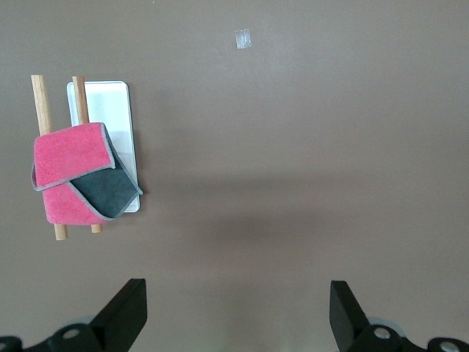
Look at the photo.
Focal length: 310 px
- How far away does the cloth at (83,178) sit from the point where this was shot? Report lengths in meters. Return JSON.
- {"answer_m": 0.46}
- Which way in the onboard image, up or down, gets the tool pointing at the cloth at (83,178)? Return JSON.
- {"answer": "up"}
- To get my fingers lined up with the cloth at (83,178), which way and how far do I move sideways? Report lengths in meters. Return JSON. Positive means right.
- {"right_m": -0.25}
